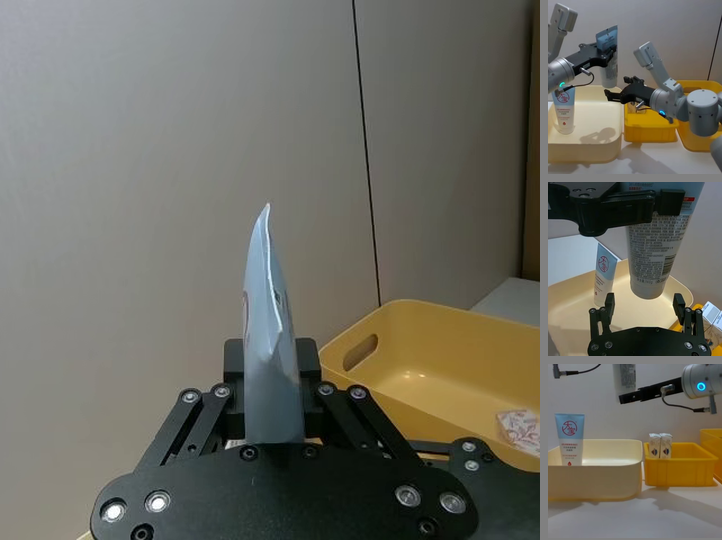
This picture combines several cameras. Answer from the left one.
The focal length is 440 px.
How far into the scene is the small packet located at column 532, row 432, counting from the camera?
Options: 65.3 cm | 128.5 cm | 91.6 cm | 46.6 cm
46.6 cm
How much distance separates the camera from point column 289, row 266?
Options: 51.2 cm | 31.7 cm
51.2 cm
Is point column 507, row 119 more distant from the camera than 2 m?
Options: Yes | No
No
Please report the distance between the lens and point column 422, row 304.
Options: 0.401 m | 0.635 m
0.635 m
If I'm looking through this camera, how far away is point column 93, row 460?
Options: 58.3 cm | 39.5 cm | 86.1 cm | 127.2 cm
39.5 cm
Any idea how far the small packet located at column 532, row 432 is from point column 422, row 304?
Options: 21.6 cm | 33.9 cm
21.6 cm
